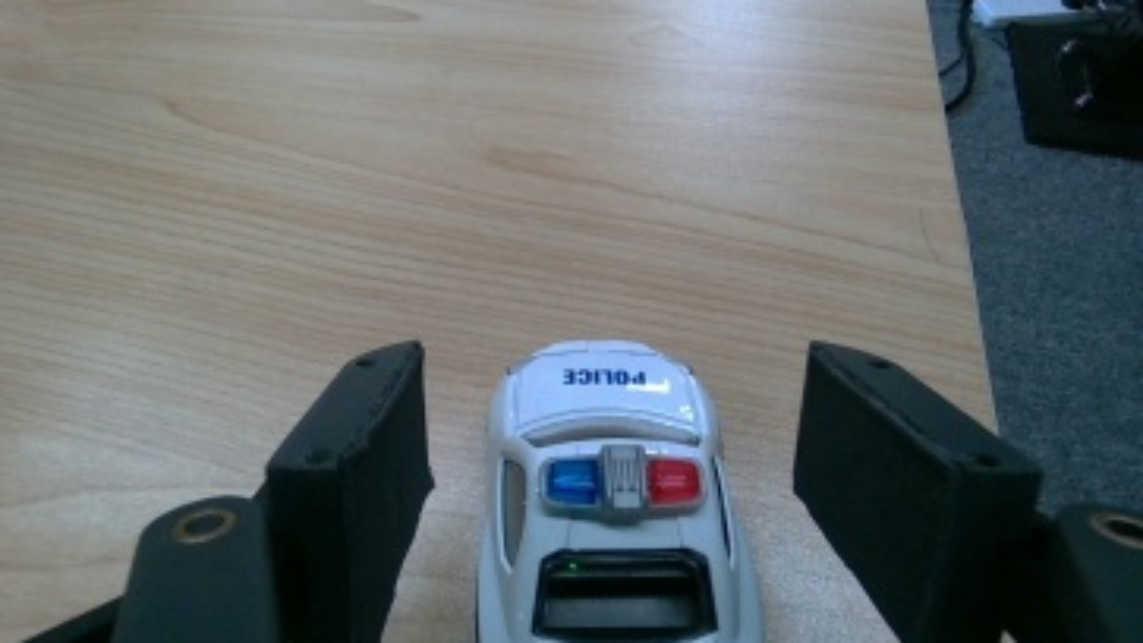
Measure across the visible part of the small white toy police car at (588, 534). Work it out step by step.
Physical size ~ 3.7 cm
Edges: (483, 534), (741, 534)
Size in pixels = 741 - 483 = 258 px
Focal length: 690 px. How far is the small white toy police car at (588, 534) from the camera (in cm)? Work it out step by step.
Distance = focal length * physical size / size in pixels = 690 * 3.7 / 258 = 9.9 cm
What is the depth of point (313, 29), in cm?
20.2
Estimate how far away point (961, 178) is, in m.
1.043
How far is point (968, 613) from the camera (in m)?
0.069
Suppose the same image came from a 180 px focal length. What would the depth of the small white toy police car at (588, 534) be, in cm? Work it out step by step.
Distance = focal length * physical size / size in pixels = 180 * 3.7 / 258 = 2.6 cm
